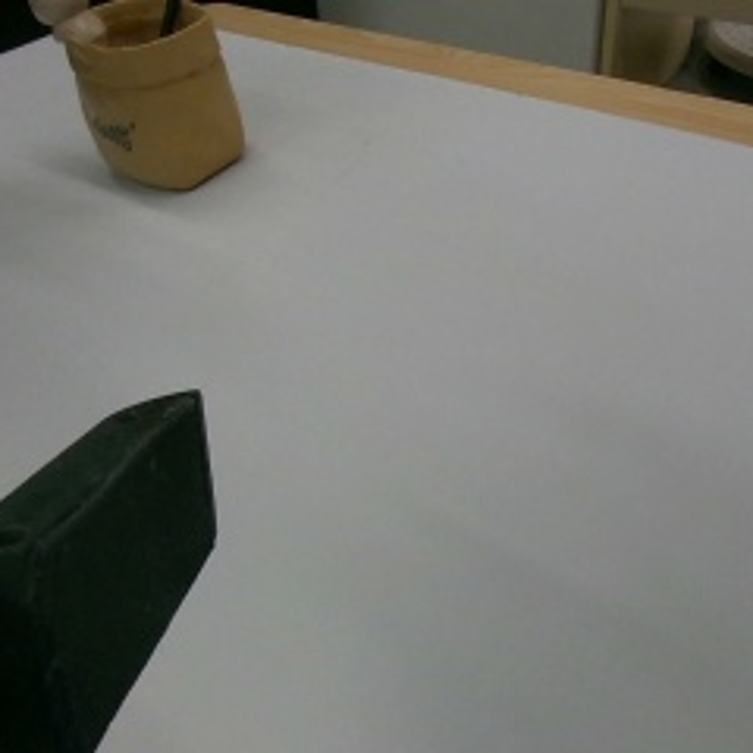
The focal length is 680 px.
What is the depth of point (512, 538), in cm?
21.4
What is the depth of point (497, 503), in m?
0.223
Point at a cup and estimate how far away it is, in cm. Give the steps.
Location: (155, 83)
Edge pixels: (87, 114), (225, 72)
Size in the image = sqrt((225 - 87)^2 + (114 - 72)^2) = 144 px
Physical size: about 7.4 cm
Distance from the camera = focal length * physical size / size in the image = 680 * 7.4 / 144 = 34.9 cm
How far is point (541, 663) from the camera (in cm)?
18.6
